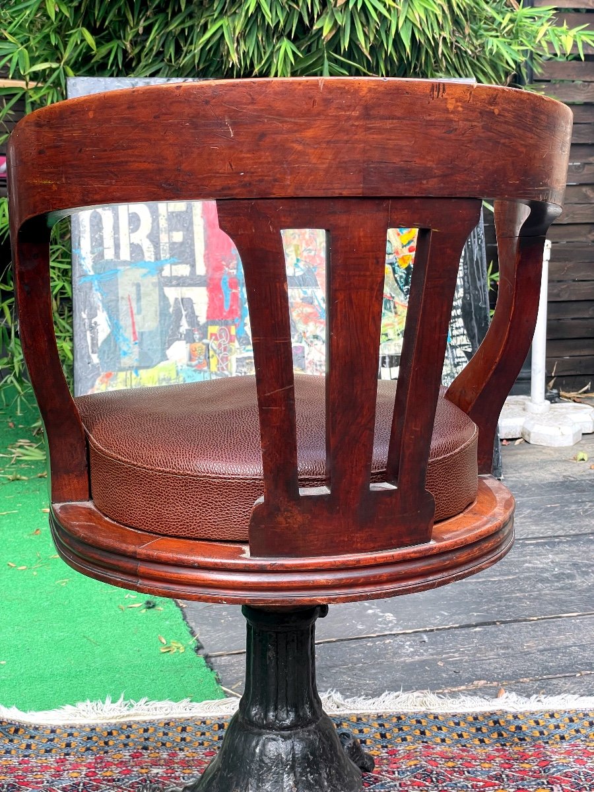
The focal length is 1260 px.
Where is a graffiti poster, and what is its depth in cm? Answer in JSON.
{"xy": [201, 293], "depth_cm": 308.3}
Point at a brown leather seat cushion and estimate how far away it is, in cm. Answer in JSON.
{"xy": [222, 454], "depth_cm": 122.3}
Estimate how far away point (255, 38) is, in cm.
298.9
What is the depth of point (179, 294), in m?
3.060
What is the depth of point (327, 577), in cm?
116.7
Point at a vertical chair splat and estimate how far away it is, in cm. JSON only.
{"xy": [348, 369], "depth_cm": 112.8}
